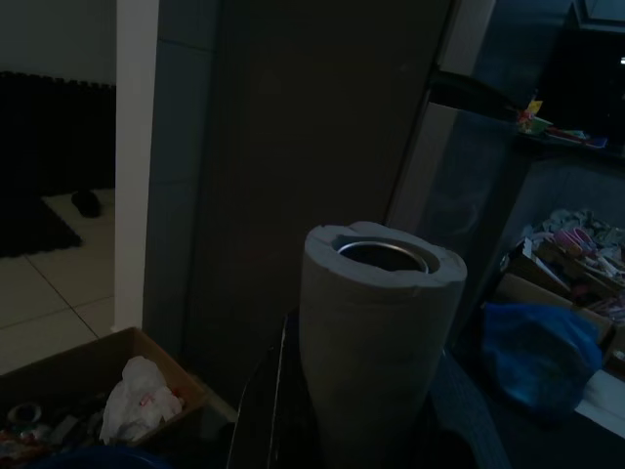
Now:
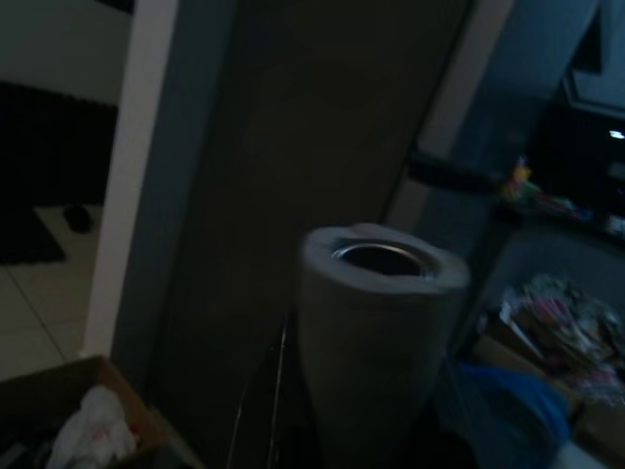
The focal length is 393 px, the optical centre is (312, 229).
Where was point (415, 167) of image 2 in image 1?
[438, 90]
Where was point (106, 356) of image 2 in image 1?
[139, 327]
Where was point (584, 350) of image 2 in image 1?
[610, 276]
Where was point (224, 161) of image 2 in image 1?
[231, 116]
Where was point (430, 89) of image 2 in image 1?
[448, 0]
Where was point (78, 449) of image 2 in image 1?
[127, 416]
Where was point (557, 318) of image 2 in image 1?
[581, 247]
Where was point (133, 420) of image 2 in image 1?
[174, 385]
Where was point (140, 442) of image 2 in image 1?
[184, 403]
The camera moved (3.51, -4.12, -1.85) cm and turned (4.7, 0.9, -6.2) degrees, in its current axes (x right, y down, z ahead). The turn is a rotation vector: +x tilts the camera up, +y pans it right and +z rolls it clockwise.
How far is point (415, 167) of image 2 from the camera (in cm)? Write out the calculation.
Same point in image 1: (438, 90)
Lens distortion: small
Corrected for the turn = (438, 90) rotated by (-4.7, -0.9, 6.2) degrees = (440, 139)
Disparity in y = 139 - 167 = -28 px
Pixels from centre = 139 - 229 = -90 px
Depth = (focal length * move down - pixels from centre * move ahead) / disparity = (393 * (-4.12) - (-90) * (-1.85)) / (-28) = (-1619.16 - 166.5) / (-28) = -1785.66 / (-28) = 63.8 cm
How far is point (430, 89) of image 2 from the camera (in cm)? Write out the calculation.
Same point in image 1: (448, 0)
Lens distortion: small
Corrected for the turn = (448, 0) rotated by (-4.7, -0.9, 6.2) degrees = (457, 57)
Disparity in y = 57 - 89 = -32 px
Pixels from centre = 57 - 229 = -172 px
Depth = (focal length * move down - pixels from centre * move ahead) / disparity = (393 * (-4.12) - (-172) * (-1.85)) / (-32) = (-1619.16 - 318.2) / (-32) = -1937.36 / (-32) = 60.5 cm
